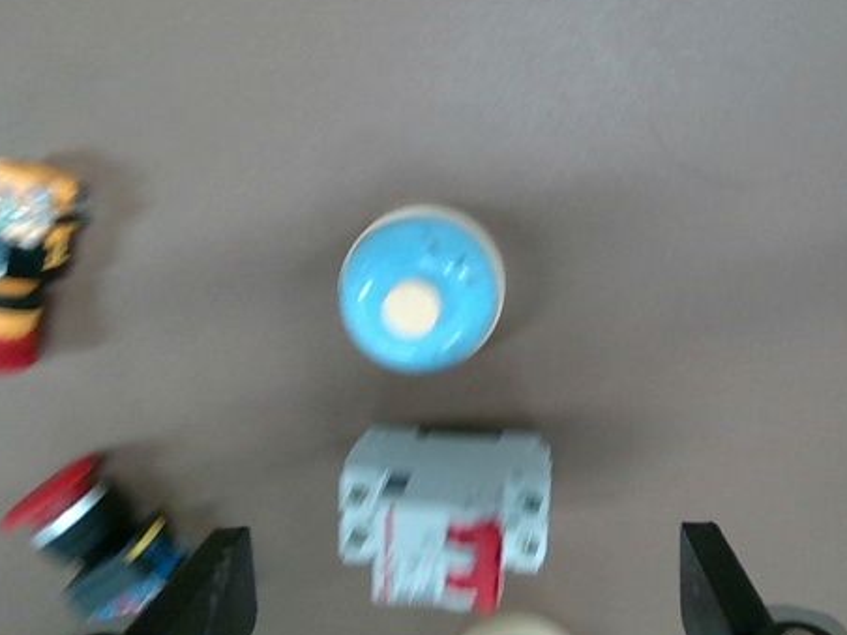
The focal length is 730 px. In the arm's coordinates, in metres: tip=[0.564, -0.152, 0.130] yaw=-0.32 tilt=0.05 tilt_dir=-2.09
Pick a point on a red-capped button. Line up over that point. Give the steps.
Red-capped button: pixel (45, 504)
Spot straight below the gripper: (487, 363)
Error right in the picture: about -0.172 m
Error up in the picture: about -0.047 m
Picture right, in the arm's axes = (cos(yaw), sin(yaw)) = (cos(-0.32), sin(-0.32)) = (0.949, -0.315)
Picture up, in the arm's axes = (-sin(yaw), cos(yaw)) = (0.315, 0.949)
Move = error right * picture right + error up * picture up = -0.172 * (0.949, -0.315) + (-0.047) * (0.315, 0.949) = (-0.178, 0.010) m
Target = tip + move = (0.564, -0.152) + (-0.178, 0.010) = (0.386, -0.142) m
Distance to move = sqrt((-0.178)^2 + 0.010^2) = 0.178 m
Lined up to begin with (within 0.02 m)? 0.178 >= 0.02, so no
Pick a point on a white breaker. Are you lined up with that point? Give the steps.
White breaker: pixel (445, 510)
Spot straight below the gripper: (487, 363)
Error right in the picture: about -0.012 m
Error up in the picture: about -0.033 m
Picture right, in the arm's axes = (cos(yaw), sin(yaw)) = (cos(-0.32), sin(-0.32)) = (0.949, -0.315)
Picture up, in the arm's axes = (-sin(yaw), cos(yaw)) = (0.315, 0.949)
Move = error right * picture right + error up * picture up = -0.012 * (0.949, -0.315) + (-0.033) * (0.315, 0.949) = (-0.022, -0.028) m
Target = tip + move = (0.564, -0.152) + (-0.022, -0.028) = (0.542, -0.180) m
Distance to move = sqrt((-0.022)^2 + (-0.028)^2) = 0.036 m
Lined up (within 0.02 m)? 0.036 >= 0.02, so no
